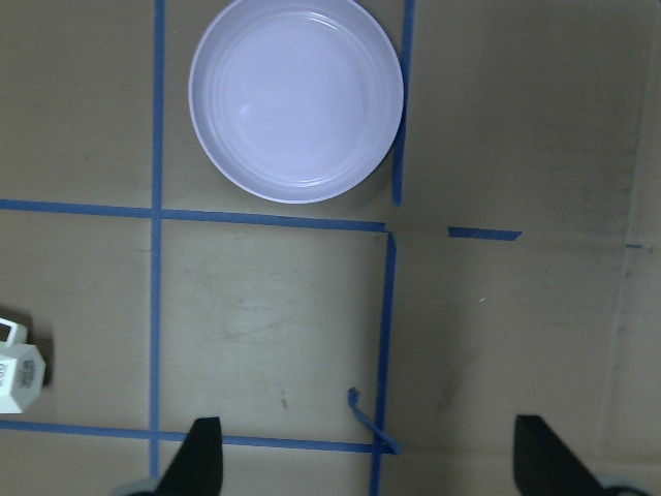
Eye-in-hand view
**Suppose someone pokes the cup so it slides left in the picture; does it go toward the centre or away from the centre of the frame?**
away from the centre

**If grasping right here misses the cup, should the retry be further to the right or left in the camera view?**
left

